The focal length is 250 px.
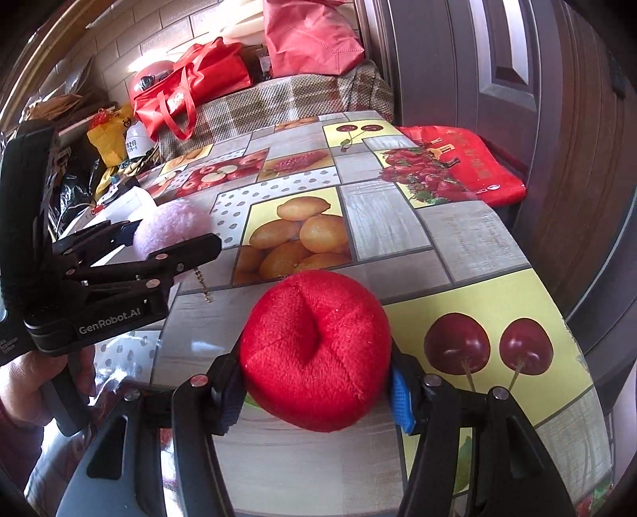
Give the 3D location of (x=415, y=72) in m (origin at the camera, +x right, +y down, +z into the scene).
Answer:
(0.264, -0.523, 0.451)

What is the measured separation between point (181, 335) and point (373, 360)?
143 mm

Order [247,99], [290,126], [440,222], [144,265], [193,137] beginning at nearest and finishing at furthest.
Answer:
[144,265] → [440,222] → [290,126] → [247,99] → [193,137]

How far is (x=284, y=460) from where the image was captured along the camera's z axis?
3.61 inches

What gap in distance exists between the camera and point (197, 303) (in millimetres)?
178

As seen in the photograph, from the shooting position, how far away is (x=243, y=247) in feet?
0.706

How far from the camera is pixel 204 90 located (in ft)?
1.657

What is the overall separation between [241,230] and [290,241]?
6.3 cm

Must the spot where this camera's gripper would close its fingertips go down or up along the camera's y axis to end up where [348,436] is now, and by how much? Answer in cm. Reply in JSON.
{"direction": "down", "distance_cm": 4.2}

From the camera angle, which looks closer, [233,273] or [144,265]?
[144,265]

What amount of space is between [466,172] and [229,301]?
1.695ft

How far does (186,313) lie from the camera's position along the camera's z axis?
17.3cm

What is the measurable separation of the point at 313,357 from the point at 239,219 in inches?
8.11

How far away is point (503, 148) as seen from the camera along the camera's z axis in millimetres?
376

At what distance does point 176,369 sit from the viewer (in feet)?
0.452

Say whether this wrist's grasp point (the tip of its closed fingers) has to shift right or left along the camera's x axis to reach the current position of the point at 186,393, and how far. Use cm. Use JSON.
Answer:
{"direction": "left", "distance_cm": 4.4}

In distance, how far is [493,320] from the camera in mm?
116

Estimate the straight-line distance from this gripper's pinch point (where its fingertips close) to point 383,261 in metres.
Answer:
0.073

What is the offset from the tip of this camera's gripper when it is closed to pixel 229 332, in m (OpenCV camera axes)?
(-0.058, 0.005, 0.025)

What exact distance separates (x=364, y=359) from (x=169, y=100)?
83.2cm

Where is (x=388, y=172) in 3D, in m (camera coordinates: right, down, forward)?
(0.083, -0.111, 0.256)

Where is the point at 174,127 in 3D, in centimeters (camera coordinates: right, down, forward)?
(-42.6, -43.2, 55.9)

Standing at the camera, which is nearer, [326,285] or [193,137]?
[326,285]

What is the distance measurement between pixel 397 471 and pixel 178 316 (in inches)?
7.15

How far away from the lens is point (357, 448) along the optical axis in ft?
0.298

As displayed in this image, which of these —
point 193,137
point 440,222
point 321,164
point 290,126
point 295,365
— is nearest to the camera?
point 295,365

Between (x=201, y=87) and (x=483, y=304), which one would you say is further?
(x=201, y=87)
